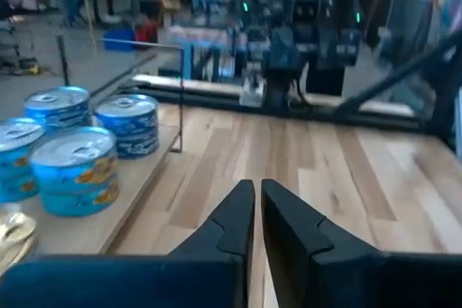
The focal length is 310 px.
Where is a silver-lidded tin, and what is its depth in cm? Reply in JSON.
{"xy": [74, 156], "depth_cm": 30.2}
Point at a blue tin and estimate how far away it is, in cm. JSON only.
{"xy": [57, 106], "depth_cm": 40.6}
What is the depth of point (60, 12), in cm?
396.5
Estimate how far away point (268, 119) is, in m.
0.686
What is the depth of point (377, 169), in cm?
53.4
